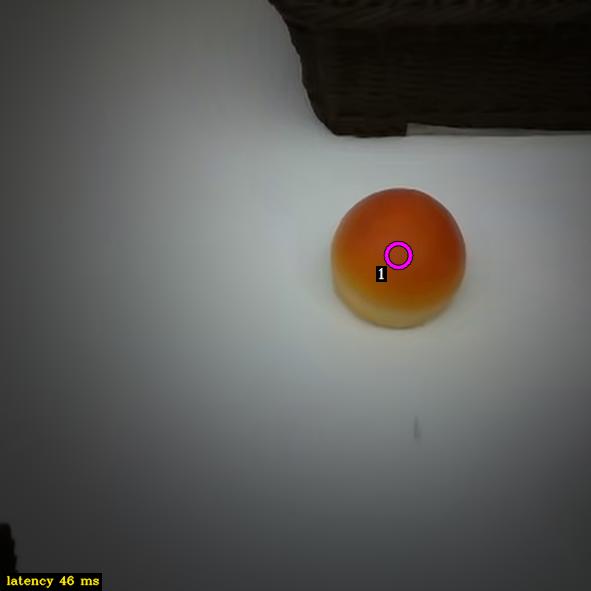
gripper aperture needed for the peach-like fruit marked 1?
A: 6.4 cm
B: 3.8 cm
A: 6.4 cm
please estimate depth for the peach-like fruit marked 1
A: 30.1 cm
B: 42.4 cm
B: 42.4 cm
